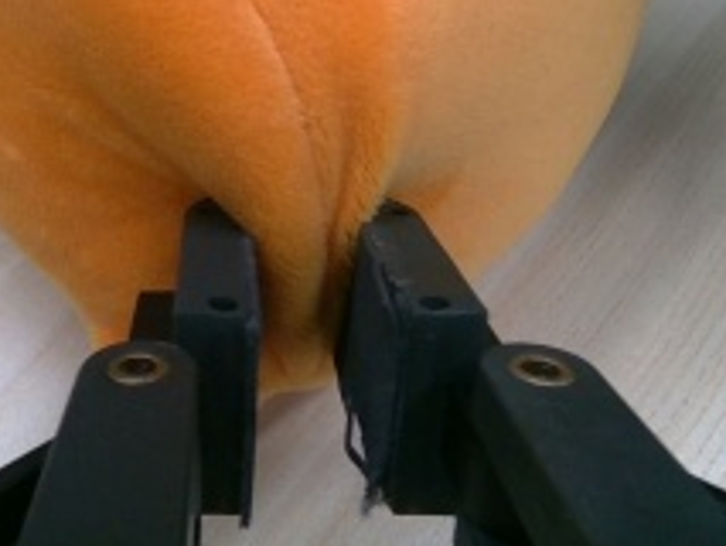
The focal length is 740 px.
Distance of the orange plush near (260,29) from the lens?
Approx. 7.6cm.
quick q: pixel (547,73) farther from cam than pixel (284,66)?
Yes.
ok so pixel (639,179) and pixel (339,332), which one is further away from the camera in this shot
Pixel (639,179).
Estimate the camera's range to pixel (475,73).
Approx. 9.7cm.
From where this photo was taken, how far away is pixel (32,431)?
Approx. 13.6cm.
In this picture, how far from the camera is pixel (594,35)?
Approx. 12.4cm.
